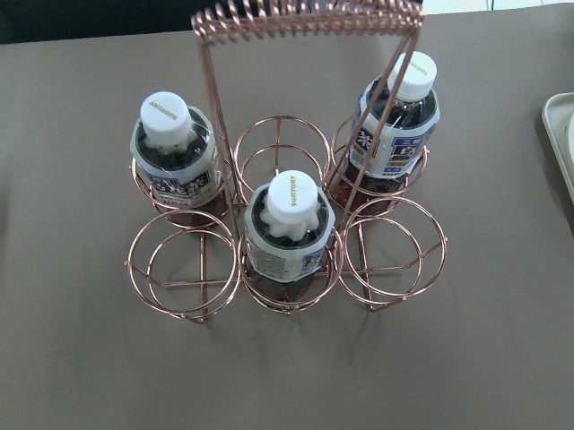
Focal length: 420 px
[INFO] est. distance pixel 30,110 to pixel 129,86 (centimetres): 12.0
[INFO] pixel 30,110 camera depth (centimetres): 50.0
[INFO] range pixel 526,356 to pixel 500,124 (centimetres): 28.0
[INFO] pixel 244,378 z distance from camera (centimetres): 41.8
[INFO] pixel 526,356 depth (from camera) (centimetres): 43.8
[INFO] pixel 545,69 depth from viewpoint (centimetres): 55.7
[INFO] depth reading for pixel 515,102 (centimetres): 53.8
